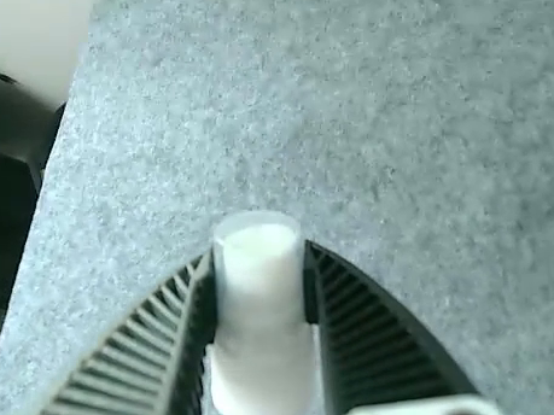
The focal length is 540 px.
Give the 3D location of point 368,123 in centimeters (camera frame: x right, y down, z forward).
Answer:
(4.9, -4.5, 28.9)

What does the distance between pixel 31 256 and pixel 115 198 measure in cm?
9.5

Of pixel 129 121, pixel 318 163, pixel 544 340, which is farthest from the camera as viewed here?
pixel 129 121

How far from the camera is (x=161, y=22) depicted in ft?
1.405

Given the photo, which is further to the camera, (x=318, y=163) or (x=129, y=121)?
(x=129, y=121)

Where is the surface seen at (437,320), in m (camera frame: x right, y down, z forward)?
(0.070, 0.049, 0.242)

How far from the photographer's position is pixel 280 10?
353 millimetres

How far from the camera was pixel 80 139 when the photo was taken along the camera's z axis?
45.0 centimetres

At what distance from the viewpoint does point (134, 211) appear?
0.390 meters

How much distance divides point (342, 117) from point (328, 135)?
12 millimetres

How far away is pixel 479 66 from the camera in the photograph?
0.261 m

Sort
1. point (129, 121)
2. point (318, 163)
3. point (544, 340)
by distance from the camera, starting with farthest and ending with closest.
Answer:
point (129, 121) → point (318, 163) → point (544, 340)

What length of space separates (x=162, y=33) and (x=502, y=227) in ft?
0.990

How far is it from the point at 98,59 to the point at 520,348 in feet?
1.300

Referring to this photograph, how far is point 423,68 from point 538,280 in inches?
4.72

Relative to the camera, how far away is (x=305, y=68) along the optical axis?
0.326 metres

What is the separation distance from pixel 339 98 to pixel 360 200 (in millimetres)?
64

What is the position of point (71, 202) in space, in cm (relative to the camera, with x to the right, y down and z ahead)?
(-16.2, -0.4, 43.4)

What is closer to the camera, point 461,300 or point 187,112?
point 461,300

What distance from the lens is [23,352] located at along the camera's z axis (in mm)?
417

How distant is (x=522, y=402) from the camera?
0.706 feet

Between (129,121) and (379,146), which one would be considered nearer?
(379,146)

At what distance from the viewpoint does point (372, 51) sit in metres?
0.301
